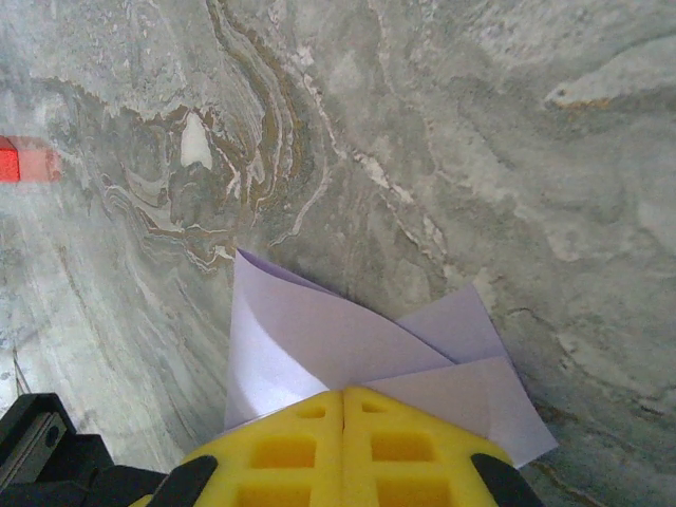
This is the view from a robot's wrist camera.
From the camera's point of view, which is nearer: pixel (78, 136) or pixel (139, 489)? Pixel (139, 489)
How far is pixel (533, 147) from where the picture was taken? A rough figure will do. Approx. 6 cm
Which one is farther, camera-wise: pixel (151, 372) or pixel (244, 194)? Pixel (151, 372)
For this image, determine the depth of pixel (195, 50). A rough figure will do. Approx. 13 cm
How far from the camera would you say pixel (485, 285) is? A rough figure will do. Approx. 7 cm
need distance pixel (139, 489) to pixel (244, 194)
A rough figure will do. Approx. 9 cm
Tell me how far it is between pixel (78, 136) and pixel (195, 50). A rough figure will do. Approx. 14 cm
